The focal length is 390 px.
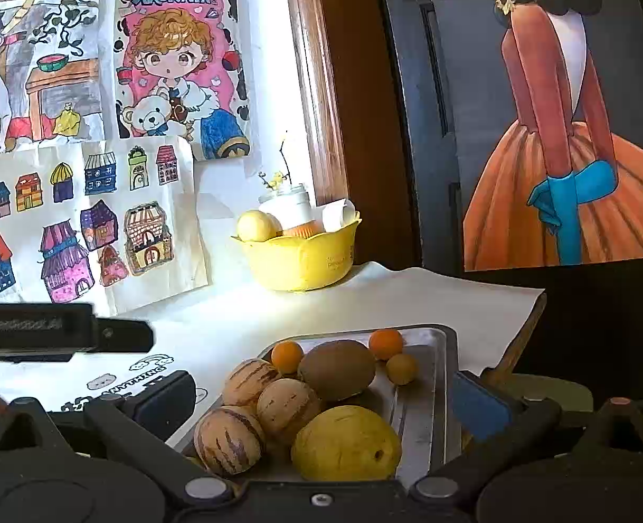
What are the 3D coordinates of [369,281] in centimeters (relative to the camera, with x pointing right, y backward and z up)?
(7.7, -63.6, -3.3)

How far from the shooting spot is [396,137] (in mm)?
818

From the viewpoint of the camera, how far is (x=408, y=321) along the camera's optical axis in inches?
18.50

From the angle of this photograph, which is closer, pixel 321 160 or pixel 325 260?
pixel 325 260

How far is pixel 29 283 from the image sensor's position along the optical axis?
436 mm

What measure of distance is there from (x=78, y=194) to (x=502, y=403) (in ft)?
1.865

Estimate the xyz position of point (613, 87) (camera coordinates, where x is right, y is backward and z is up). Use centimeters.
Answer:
(70.3, -69.2, 43.0)

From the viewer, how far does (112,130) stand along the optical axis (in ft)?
1.698

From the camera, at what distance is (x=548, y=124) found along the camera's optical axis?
0.758 meters

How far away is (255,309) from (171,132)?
1.051 feet

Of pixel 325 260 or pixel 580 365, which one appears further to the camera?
pixel 580 365

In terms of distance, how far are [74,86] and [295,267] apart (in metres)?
0.441

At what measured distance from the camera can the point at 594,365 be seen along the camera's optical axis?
881mm

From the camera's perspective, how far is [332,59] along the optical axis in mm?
660

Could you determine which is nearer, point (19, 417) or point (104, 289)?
point (19, 417)

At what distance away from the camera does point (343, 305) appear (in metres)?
0.553

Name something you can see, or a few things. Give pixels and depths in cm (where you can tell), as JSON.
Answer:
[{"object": "small yellow fruit", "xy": [401, 368], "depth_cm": 31.6}, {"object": "yellow pear", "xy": [346, 442], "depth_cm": 19.7}, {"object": "yellow bowl", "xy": [305, 256], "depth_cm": 58.2}, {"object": "steel tray", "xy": [440, 370]}, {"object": "brown kiwi", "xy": [338, 370], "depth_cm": 30.2}]

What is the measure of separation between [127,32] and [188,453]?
23.99 inches
